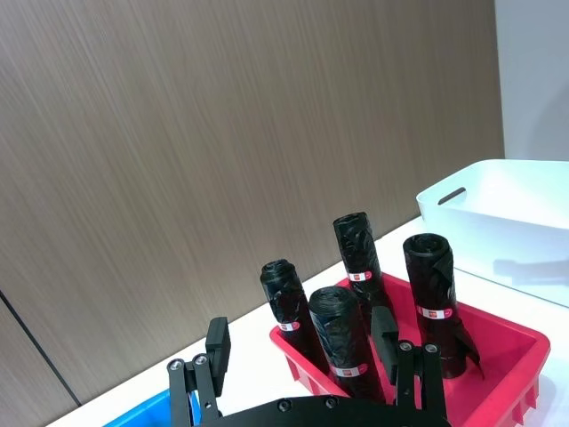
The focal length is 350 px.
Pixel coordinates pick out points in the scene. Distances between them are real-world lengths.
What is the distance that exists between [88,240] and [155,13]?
1.043 feet

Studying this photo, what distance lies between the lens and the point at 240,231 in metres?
0.575

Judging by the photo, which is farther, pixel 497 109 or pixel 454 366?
pixel 497 109

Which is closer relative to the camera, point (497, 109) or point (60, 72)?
point (60, 72)

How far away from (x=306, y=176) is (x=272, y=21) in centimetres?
25.0

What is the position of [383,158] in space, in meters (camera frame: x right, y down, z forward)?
(0.190, -0.097, 0.685)

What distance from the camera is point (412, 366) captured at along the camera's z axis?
144 millimetres

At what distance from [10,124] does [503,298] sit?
25.96 inches

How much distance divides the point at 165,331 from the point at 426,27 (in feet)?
2.350

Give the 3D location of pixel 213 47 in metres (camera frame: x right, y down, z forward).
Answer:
(-0.105, -0.232, 0.504)

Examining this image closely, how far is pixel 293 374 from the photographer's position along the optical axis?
43.4cm

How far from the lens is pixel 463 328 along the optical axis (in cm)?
35.7

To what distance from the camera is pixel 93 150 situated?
46.0 centimetres

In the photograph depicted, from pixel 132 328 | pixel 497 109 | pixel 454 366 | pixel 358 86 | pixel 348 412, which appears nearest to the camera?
pixel 348 412

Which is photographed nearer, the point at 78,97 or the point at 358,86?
the point at 78,97

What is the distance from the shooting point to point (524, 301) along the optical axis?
1.464 ft

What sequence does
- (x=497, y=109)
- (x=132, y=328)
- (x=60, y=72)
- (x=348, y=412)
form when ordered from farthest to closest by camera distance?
(x=497, y=109) → (x=132, y=328) → (x=60, y=72) → (x=348, y=412)

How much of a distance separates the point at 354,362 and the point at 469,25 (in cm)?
72.5

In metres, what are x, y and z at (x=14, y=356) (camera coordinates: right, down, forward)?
(-0.359, 0.195, 0.459)

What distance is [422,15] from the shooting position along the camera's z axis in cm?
65.5

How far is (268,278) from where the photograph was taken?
0.379 meters

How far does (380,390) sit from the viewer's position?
327 mm

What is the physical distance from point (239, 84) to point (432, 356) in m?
0.477
